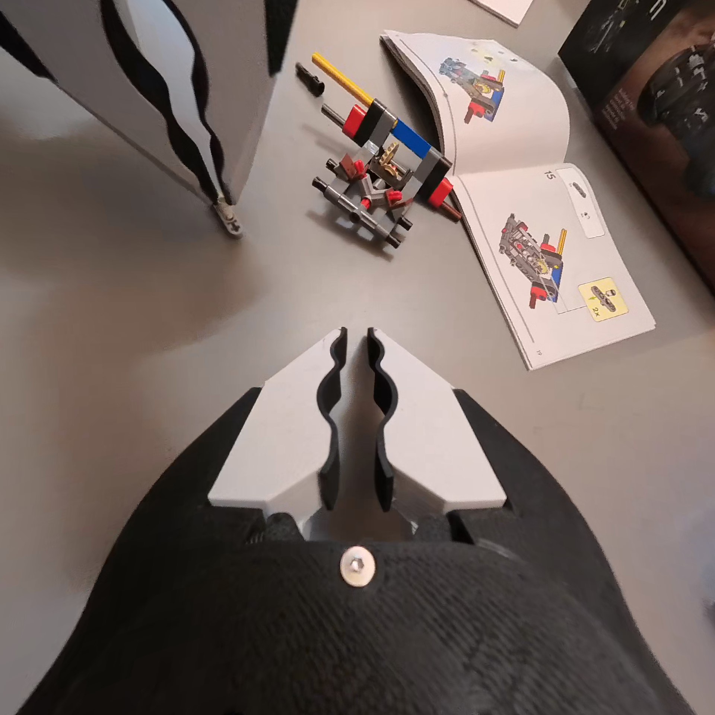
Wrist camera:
Measured from the camera, the spot at pixel x=187, y=385 is 13.6 cm away.
The model at x=387, y=178 sits 17.4 cm from the camera.
Comparing the spot at pixel x=174, y=247 and the spot at pixel x=192, y=183, the more distant object is the spot at pixel x=174, y=247.
The depth at the open instruction booklet at x=542, y=232 is 19.8 cm.
The distance between the lens and the connector at x=231, y=221 is 15.8 cm.
